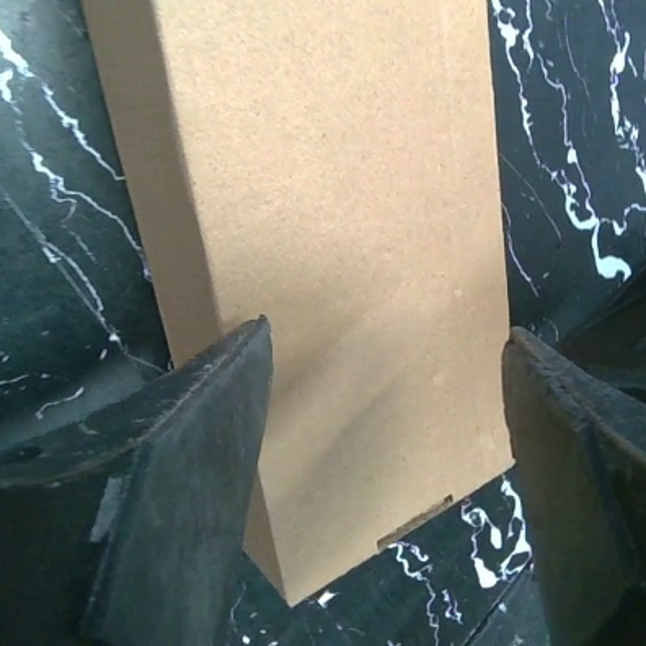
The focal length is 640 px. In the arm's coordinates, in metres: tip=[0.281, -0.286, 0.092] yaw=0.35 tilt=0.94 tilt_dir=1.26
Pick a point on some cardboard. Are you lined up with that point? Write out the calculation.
Cardboard: at (289, 30)
Where the gripper would land if lowered vertically: (331, 320)
Gap right in the image ~ -0.011 m
Gap up in the image ~ 0.070 m
Image right, in the arm's axes = (cos(yaw), sin(yaw)) = (cos(0.35), sin(0.35)) = (0.939, 0.343)
Image up, in the arm's axes = (-sin(yaw), cos(yaw)) = (-0.343, 0.939)
Move = gap right * image right + gap up * image up = -0.011 * (0.939, 0.343) + 0.070 * (-0.343, 0.939) = (-0.034, 0.062) m
Target = tip + move = (0.281, -0.286) + (-0.034, 0.062) = (0.247, -0.224) m
Length of the move = sqrt((-0.034)**2 + 0.062**2) = 0.071 m
Lined up (within 0.02 m)? 0.071 >= 0.02, so no
